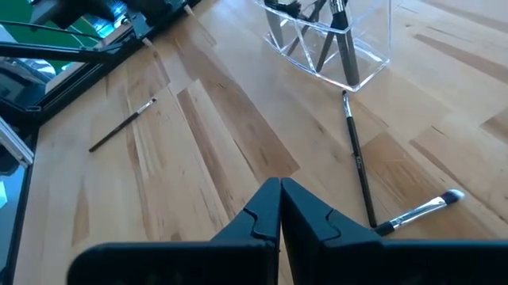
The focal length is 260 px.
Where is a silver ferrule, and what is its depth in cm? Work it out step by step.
Position in the image: (436, 203)
Edges: (391, 224), (444, 200)
Span in the image = sqrt((444 - 391)**2 + (224 - 200)**2) = 58 px
Real span ~ 4.0 cm
Distance from the camera = focal length * real span / span in the image = 260 * 4.0 / 58 = 17.9 cm
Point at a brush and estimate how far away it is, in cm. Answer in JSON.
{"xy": [454, 195], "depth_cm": 18.3}
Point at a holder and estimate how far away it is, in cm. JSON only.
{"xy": [329, 55], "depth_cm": 30.3}
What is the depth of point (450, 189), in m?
0.188
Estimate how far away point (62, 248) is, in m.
0.330
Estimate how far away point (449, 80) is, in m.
0.229
